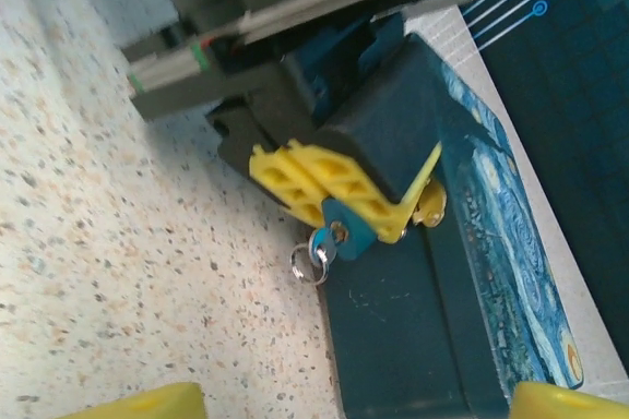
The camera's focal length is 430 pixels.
In what sideways direction, relative to this photo, does the Starry-Night tin seen at [437, 307] have to be moved to line up with the gripper?
left
The Starry-Night tin seen at [437, 307] doesn't move. Which way, right or left, does the tiny silvery key seen at [328, 247] need to travel in the image to reach it?
right
Judging by the camera view, is the small blue padlock seen at [353, 228] farther away than 6 cm from the gripper's fingertips, straight-line?
yes
